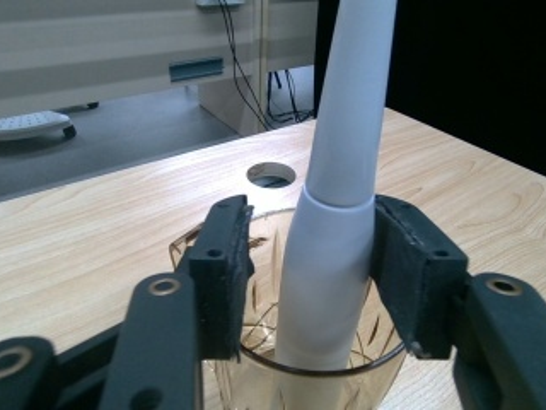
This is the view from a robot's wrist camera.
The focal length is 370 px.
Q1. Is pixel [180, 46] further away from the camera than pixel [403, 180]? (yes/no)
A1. yes

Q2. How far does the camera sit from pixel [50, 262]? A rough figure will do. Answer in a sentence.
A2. I'd estimate 0.27 m.

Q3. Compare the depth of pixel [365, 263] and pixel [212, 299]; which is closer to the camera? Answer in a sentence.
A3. That would be pixel [212, 299].

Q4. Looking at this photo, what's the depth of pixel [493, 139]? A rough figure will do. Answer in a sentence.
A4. I'd say 1.06 m.

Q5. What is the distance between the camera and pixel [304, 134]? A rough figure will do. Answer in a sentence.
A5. Its depth is about 0.45 m.

